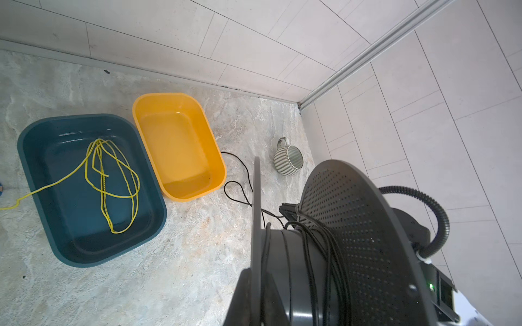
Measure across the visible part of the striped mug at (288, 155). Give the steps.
Actual size ~ 10.5 cm
Edges: (276, 168), (296, 147)
Size in the image = sqrt((296 - 276)**2 + (168 - 147)**2) = 29 px
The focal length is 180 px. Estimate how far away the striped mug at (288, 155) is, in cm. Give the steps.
Distance = focal length * actual size / size in the image = 180 * 10.5 / 29 = 65.2 cm
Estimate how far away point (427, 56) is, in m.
0.570
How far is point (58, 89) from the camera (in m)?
0.372
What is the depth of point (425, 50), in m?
0.573
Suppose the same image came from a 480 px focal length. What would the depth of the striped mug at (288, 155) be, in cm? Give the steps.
Distance = focal length * actual size / size in the image = 480 * 10.5 / 29 = 173.8 cm
